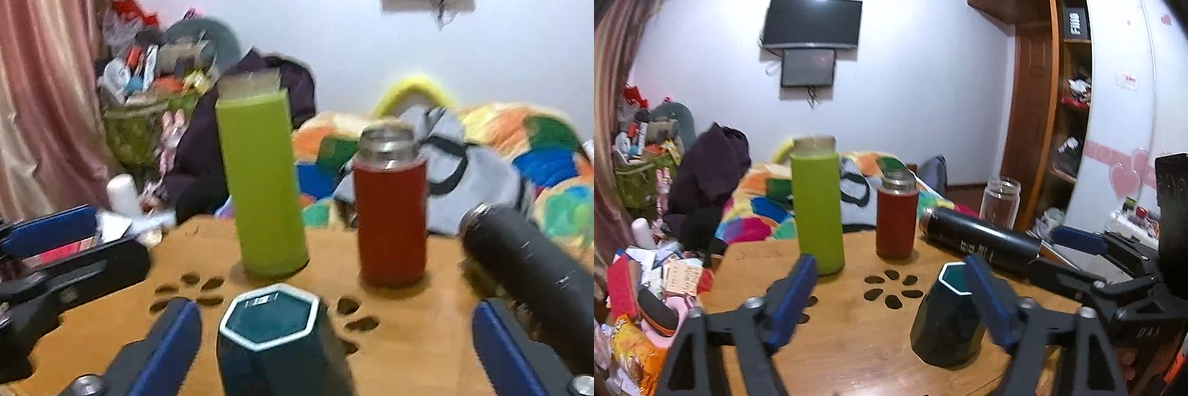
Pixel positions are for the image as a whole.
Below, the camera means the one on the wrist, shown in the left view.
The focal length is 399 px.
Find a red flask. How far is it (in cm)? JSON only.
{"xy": [391, 218], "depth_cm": 31.1}
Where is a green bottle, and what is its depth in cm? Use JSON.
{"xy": [261, 186], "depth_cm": 33.7}
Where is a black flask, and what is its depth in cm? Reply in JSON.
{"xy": [561, 289], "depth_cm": 21.4}
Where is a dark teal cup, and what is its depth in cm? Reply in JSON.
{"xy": [288, 386], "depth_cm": 15.5}
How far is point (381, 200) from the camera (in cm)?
30.7
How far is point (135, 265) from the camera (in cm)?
13.9
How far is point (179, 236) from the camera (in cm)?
47.0
